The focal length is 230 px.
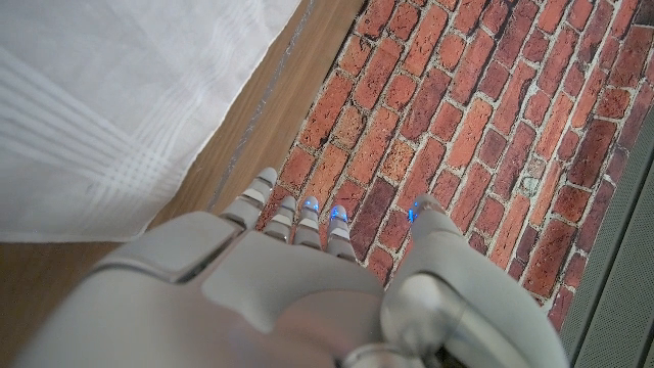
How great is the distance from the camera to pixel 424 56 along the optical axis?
573 mm

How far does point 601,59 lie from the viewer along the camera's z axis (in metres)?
0.632

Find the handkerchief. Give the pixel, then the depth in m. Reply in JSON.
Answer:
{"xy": [112, 102], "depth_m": 0.113}

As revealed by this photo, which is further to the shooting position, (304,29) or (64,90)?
(304,29)

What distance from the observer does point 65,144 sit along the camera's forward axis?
0.103m

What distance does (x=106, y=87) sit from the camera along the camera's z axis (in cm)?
10.8

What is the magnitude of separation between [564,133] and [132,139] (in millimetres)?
904

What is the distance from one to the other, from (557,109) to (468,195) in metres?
0.343

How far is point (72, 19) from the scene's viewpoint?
8.6 centimetres

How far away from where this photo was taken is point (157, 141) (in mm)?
151

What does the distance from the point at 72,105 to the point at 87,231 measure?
0.235ft

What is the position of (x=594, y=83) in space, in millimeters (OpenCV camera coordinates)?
(730, -279, 631)

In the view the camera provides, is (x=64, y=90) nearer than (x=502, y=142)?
Yes

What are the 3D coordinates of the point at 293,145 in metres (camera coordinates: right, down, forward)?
(-0.089, -0.102, 0.542)

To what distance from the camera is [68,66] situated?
91 millimetres

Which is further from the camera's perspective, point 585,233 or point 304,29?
point 585,233

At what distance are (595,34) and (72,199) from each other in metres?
1.082

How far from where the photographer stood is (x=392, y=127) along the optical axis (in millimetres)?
559
